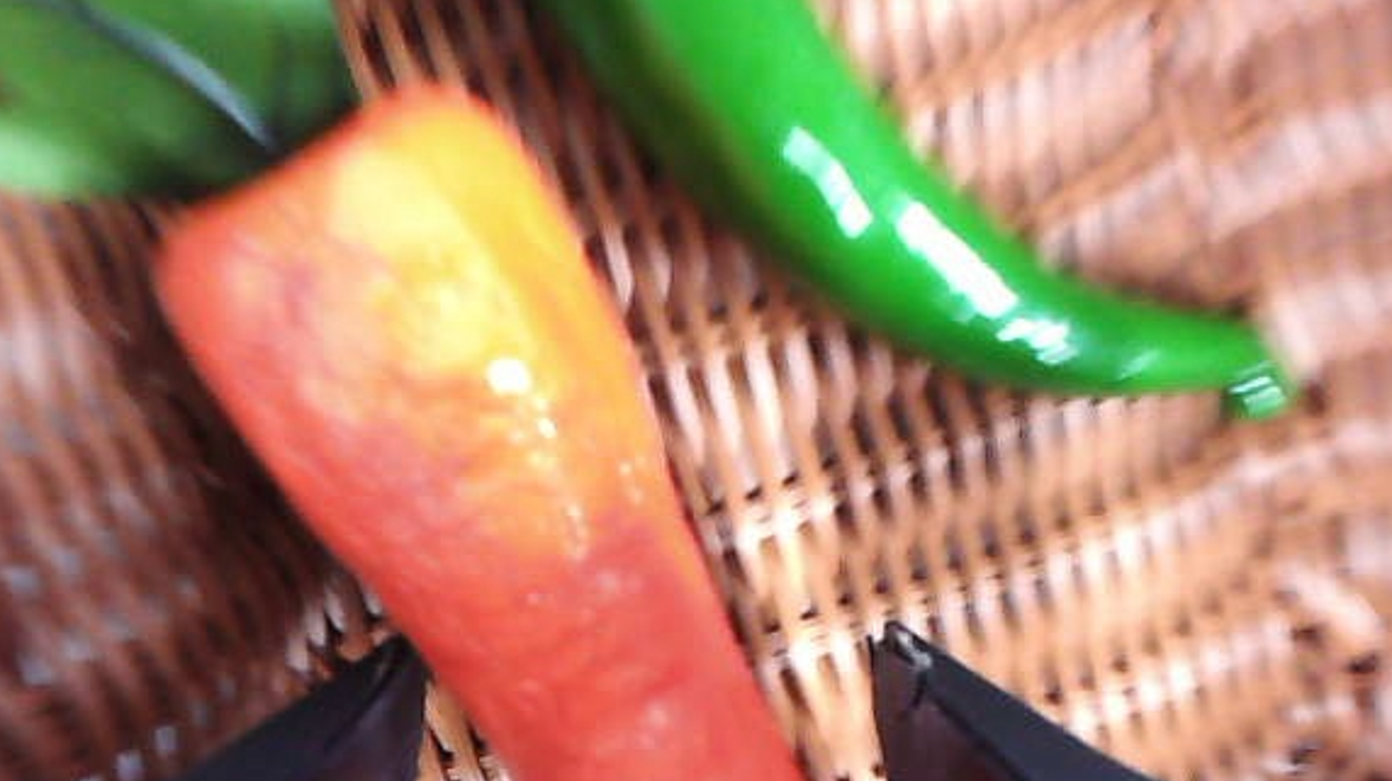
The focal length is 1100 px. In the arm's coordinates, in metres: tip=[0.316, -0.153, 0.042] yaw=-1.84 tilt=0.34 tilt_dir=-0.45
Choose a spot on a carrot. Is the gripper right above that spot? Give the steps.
Carrot: pixel (517, 560)
Spot straight below the gripper: (643, 626)
Gap right in the picture ≈ -0.014 m
Gap up in the picture ≈ 0.015 m
Picture right, in the arm's axes = (cos(yaw), sin(yaw)) = (cos(-1.84), sin(-1.84)) = (-0.266, -0.964)
Picture up, in the arm's axes = (-sin(yaw), cos(yaw)) = (0.964, -0.266)
Move = gap right * picture right + gap up * picture up = -0.014 * (-0.266, -0.964) + 0.015 * (0.964, -0.266) = (0.018, 0.010) m
Target = tip + move = (0.316, -0.153) + (0.018, 0.010) = (0.334, -0.143) m
Distance to move = sqrt(0.018^2 + 0.010^2) = 0.021 m
Lined up (within 0.02 m)? 0.021 >= 0.02, so no
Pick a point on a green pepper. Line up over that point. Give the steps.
Green pepper: pixel (831, 173)
Spot straight below the gripper: (643, 626)
Gap right in the picture ≈ 0.020 m
Gap up in the picture ≈ 0.058 m
Picture right, in the arm's axes = (cos(yaw), sin(yaw)) = (cos(-1.84), sin(-1.84)) = (-0.266, -0.964)
Picture up, in the arm's axes = (-sin(yaw), cos(yaw)) = (0.964, -0.266)
Move = gap right * picture right + gap up * picture up = 0.020 * (-0.266, -0.964) + 0.058 * (0.964, -0.266) = (0.051, -0.035) m
Target = tip + move = (0.316, -0.153) + (0.051, -0.035) = (0.367, -0.188) m
Distance to move = sqrt(0.051^2 + (-0.035)^2) = 0.062 m
Lined up already (within 0.02 m)? 0.062 >= 0.02, so no
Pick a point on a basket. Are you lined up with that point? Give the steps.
Basket: pixel (1025, 514)
Spot straight below the gripper: (643, 626)
Gap right in the picture ≈ 0.055 m
Gap up in the picture ≈ 0.015 m
Picture right, in the arm's axes = (cos(yaw), sin(yaw)) = (cos(-1.84), sin(-1.84)) = (-0.266, -0.964)
Picture up, in the arm's axes = (-sin(yaw), cos(yaw)) = (0.964, -0.266)
Move = gap right * picture right + gap up * picture up = 0.055 * (-0.266, -0.964) + 0.015 * (0.964, -0.266) = (0.000, -0.057) m
Target = tip + move = (0.316, -0.153) + (0.000, -0.057) = (0.316, -0.210) m
Distance to move = sqrt(0.000^2 + (-0.057)^2) = 0.057 m
Lined up (within 0.02 m)? 0.057 >= 0.02, so no
